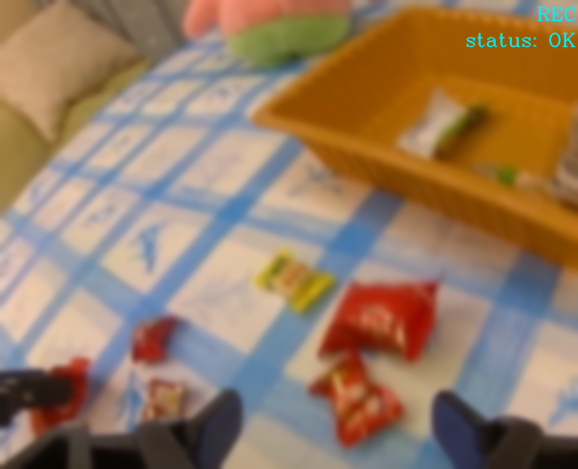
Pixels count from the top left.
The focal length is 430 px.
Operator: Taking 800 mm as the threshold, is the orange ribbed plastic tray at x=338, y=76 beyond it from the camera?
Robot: No.
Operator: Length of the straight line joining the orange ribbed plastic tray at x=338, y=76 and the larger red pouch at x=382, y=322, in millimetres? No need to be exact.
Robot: 228 mm.
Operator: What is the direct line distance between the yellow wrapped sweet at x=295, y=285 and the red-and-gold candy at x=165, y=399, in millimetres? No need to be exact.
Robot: 103 mm.
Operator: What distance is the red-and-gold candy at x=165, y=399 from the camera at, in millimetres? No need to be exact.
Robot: 238 mm.
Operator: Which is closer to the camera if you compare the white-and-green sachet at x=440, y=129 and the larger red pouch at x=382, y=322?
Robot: The larger red pouch.
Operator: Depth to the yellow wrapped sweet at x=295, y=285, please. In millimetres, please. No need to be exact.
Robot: 265 mm.
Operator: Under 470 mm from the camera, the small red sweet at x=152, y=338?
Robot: Yes.
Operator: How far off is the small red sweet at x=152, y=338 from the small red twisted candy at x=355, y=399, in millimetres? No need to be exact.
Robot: 147 mm.
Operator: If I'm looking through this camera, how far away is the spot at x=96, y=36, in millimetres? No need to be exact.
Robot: 1265 mm.
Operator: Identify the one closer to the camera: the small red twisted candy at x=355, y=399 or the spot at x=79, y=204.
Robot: The small red twisted candy at x=355, y=399.
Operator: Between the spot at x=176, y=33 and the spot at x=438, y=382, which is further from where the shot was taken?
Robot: The spot at x=176, y=33.
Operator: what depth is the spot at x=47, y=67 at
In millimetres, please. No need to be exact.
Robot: 1162 mm.
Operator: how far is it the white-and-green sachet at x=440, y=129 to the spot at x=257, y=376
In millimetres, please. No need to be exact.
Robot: 211 mm.
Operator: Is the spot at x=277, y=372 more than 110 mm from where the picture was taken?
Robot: Yes.
